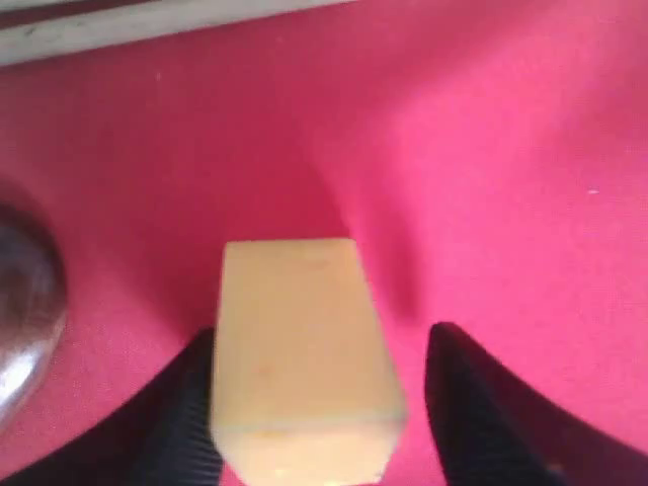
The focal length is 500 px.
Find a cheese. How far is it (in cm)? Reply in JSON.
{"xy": [309, 410], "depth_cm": 8.6}
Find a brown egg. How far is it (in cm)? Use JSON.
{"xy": [32, 278], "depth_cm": 11.2}
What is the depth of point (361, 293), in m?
0.11
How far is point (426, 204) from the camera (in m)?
0.13
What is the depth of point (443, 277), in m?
0.13
